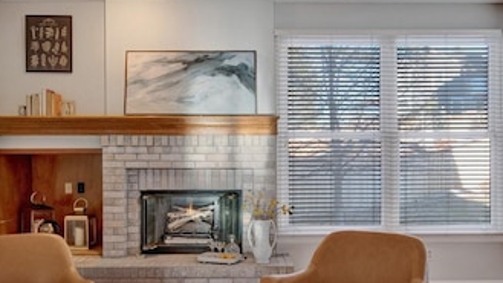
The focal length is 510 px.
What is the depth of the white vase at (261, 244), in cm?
454.7
